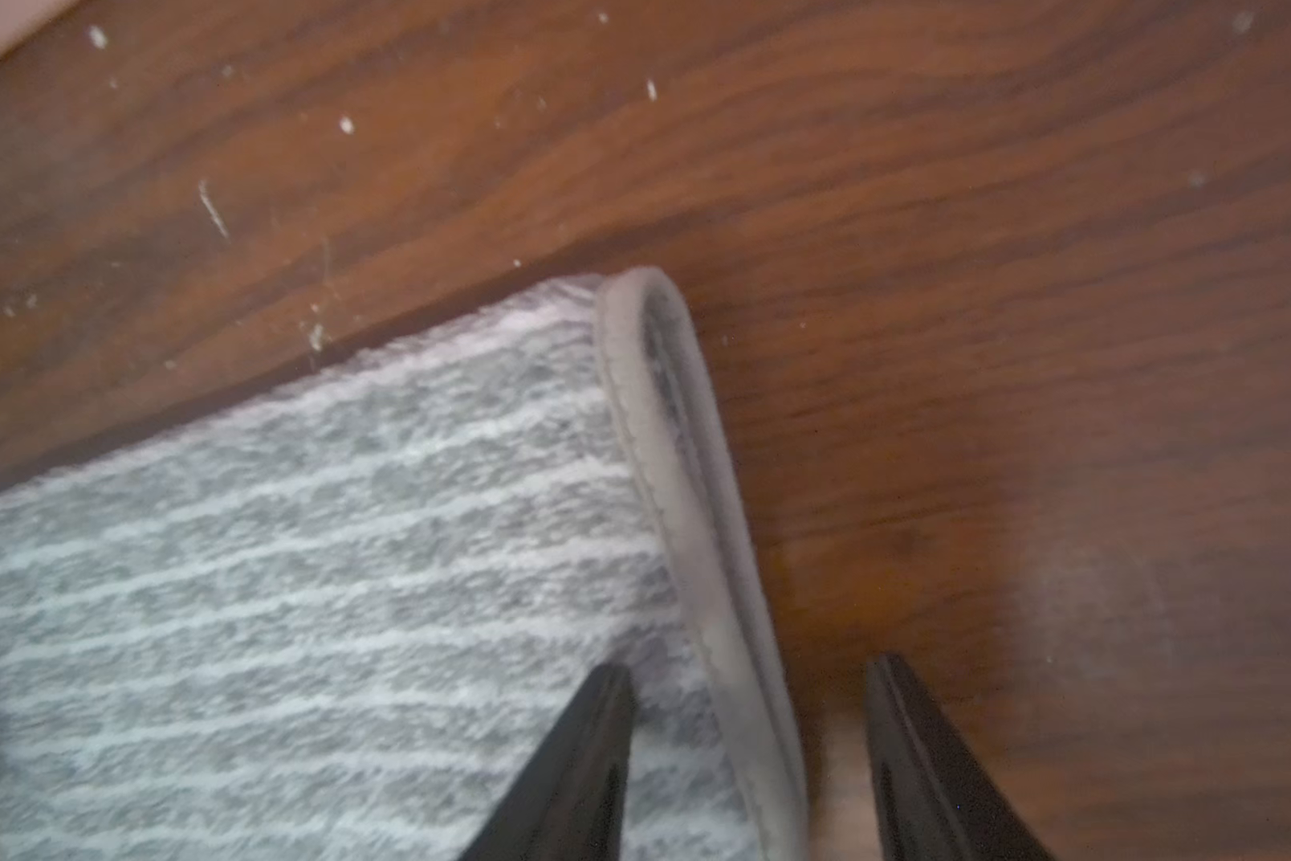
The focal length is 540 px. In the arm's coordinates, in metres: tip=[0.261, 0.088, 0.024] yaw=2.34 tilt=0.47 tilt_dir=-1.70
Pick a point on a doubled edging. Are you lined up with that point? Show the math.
Doubled edging: pixel (686, 482)
Spot straight below the gripper: (719, 689)
Offset right in the image ≈ -0.004 m
Offset up in the image ≈ 0.036 m
Image right, in the arm's axes = (cos(yaw), sin(yaw)) = (cos(2.34), sin(2.34)) = (-0.696, 0.718)
Image up, in the arm's axes = (-sin(yaw), cos(yaw)) = (-0.718, -0.696)
Move = offset right · image right + offset up · image up = -0.004 · (-0.696, 0.718) + 0.036 · (-0.718, -0.696) = (-0.023, -0.028) m
Target = tip + move = (0.261, 0.088) + (-0.023, -0.028) = (0.238, 0.060) m
Length of the move = √((-0.023)² + (-0.028)²) = 0.036 m
Lined up (within 0.02 m)? 0.036 ≥ 0.02, so no
